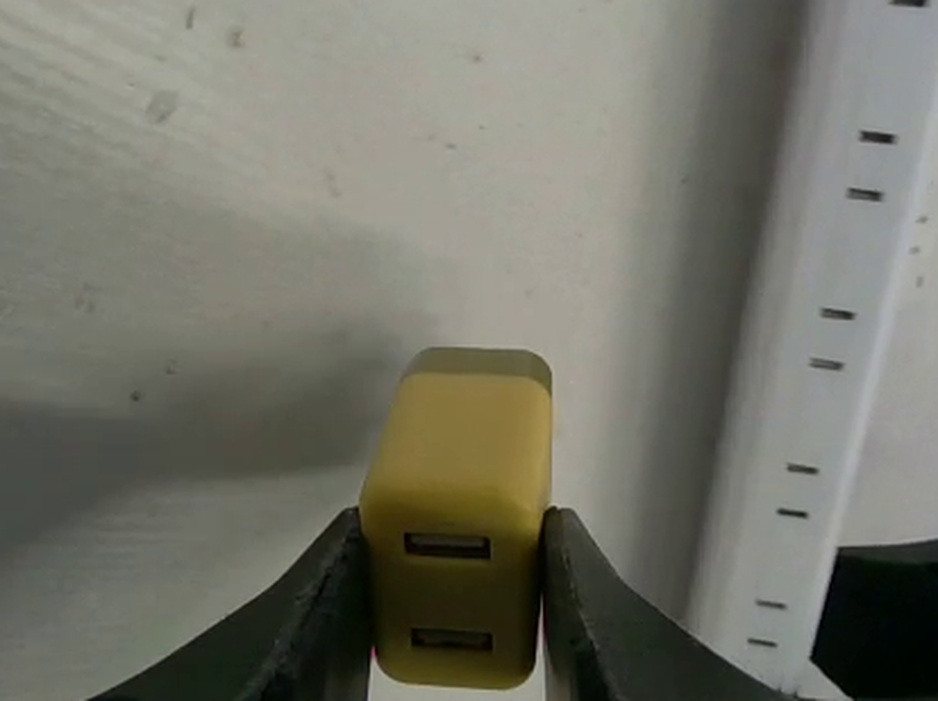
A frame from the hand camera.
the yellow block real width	0.026 m
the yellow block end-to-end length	0.054 m
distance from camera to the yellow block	0.124 m
